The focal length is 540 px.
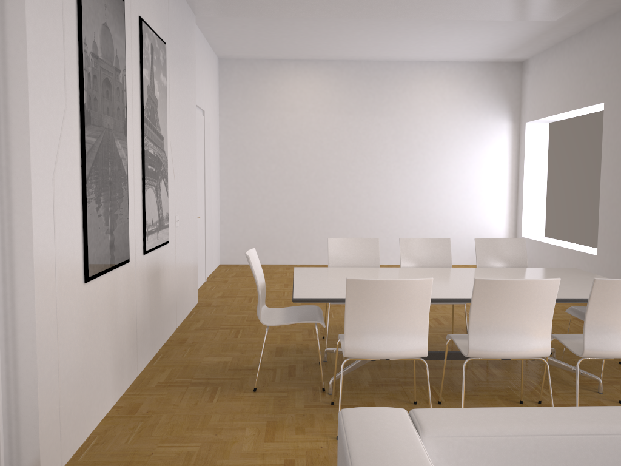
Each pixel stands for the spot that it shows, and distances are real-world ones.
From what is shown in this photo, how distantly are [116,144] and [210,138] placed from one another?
16.0 feet

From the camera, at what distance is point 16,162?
237 cm

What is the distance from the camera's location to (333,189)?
30.5 ft

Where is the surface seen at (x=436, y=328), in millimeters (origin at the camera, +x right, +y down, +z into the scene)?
(1246, 1057, 5325)

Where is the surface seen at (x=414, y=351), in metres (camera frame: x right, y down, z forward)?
(0.58, 0.73, 3.01)

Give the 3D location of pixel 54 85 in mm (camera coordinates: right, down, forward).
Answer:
(-1237, -657, 2602)

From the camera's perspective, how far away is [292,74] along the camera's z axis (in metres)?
9.13

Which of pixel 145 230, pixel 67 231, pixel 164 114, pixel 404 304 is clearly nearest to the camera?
pixel 67 231

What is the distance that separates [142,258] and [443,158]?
6.47 m

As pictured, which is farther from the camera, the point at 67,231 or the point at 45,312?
the point at 67,231

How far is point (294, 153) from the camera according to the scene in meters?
9.23

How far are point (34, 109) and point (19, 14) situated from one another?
15.9 inches

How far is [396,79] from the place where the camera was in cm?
918

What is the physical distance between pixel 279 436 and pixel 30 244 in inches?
66.2

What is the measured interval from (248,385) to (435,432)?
2703 mm

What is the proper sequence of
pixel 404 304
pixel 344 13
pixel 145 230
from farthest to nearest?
1. pixel 344 13
2. pixel 145 230
3. pixel 404 304

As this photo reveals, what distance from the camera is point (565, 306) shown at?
6.32 m

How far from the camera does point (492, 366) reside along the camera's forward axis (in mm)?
4229

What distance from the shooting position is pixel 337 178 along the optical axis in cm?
928

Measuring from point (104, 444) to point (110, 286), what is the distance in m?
0.93

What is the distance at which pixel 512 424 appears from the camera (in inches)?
51.9

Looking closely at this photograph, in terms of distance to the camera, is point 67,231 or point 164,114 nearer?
point 67,231

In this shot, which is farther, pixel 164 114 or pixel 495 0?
pixel 495 0
